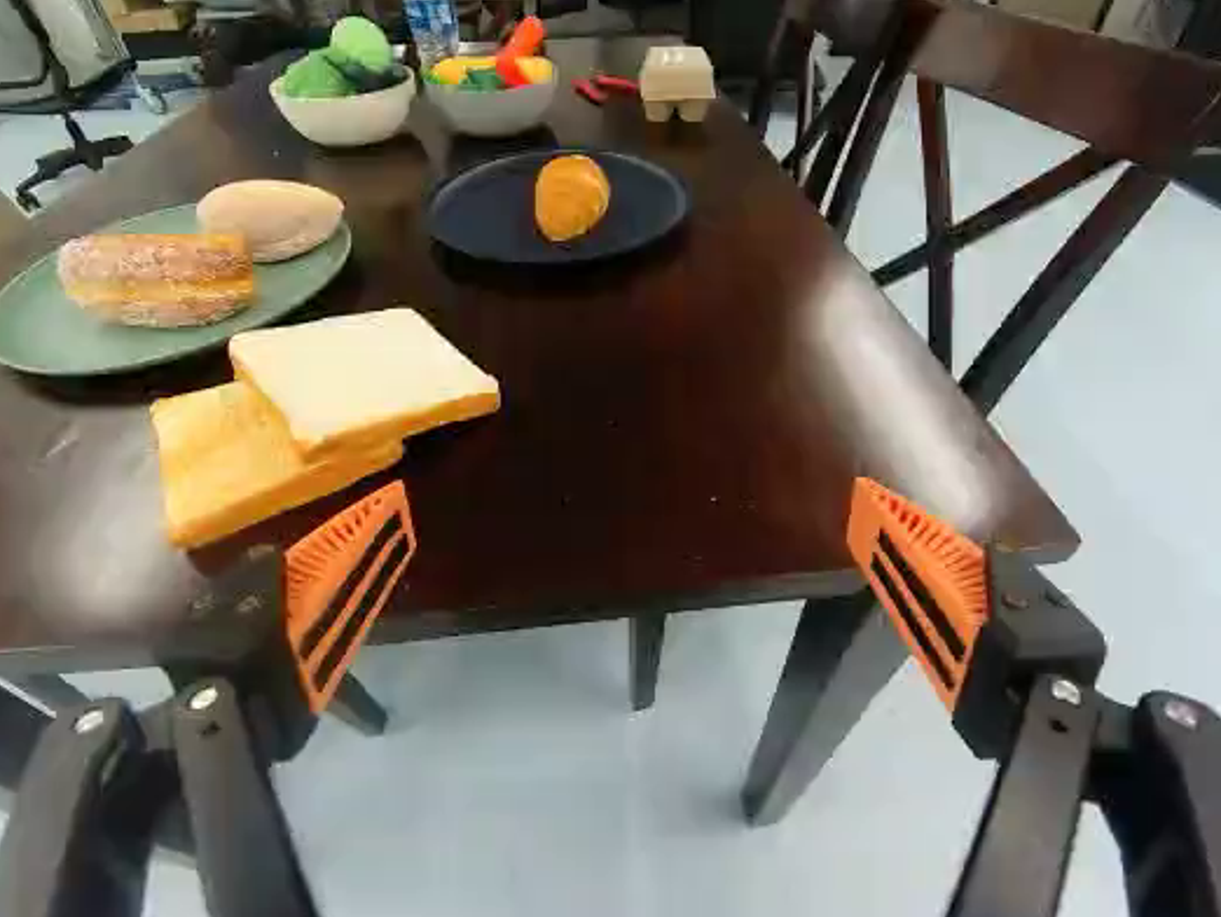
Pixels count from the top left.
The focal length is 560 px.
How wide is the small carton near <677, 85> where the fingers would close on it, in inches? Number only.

3.8

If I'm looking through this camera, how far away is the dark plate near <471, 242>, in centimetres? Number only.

49.1

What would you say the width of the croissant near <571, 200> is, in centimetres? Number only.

6.8

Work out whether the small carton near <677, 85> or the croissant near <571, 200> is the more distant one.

small carton

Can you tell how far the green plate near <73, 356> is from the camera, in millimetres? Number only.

371

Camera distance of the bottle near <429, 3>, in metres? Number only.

0.635

